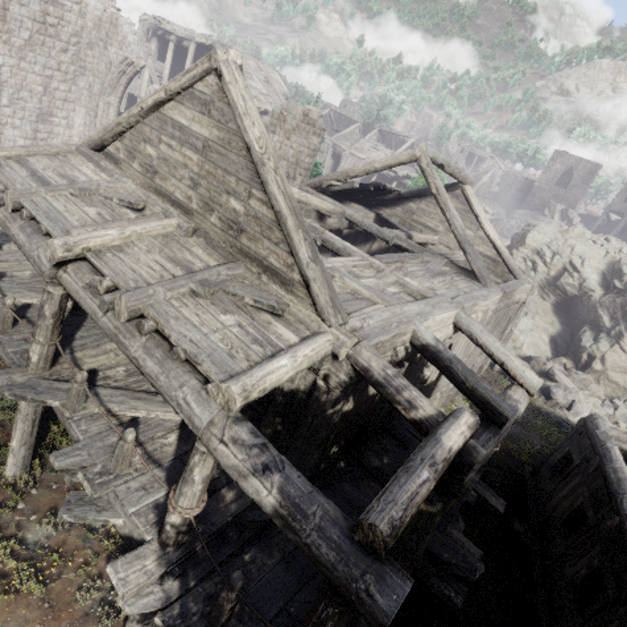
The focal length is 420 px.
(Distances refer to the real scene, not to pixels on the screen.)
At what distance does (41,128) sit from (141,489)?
2448 cm

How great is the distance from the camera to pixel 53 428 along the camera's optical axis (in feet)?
31.0

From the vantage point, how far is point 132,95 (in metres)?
36.4

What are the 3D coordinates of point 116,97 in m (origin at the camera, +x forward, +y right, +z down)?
(23.07, -10.91, -11.98)

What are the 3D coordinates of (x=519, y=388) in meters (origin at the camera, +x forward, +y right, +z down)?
(9.53, 4.55, 1.67)

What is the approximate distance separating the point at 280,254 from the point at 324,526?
4.39m

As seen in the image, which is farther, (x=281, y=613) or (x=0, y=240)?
(x=0, y=240)

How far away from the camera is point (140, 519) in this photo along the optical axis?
6.21 meters

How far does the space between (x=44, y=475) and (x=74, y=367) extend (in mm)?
2897

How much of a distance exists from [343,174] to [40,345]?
41.6ft

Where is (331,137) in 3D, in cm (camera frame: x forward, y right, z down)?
(4744, 199, -1964)

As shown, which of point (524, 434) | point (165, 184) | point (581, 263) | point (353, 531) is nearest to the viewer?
point (353, 531)

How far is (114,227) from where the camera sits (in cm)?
761

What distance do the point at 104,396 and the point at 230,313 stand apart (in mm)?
3149

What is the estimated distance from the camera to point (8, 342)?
8.18 meters

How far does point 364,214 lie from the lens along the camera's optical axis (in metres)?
17.8

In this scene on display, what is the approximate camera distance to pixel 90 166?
9971mm

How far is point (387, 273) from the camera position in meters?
11.0

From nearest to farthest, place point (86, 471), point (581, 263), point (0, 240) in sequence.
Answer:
point (86, 471) → point (0, 240) → point (581, 263)

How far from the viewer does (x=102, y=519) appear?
627cm

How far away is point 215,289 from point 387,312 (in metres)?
3.39

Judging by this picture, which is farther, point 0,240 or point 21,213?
point 0,240

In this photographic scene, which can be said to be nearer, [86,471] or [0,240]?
[86,471]
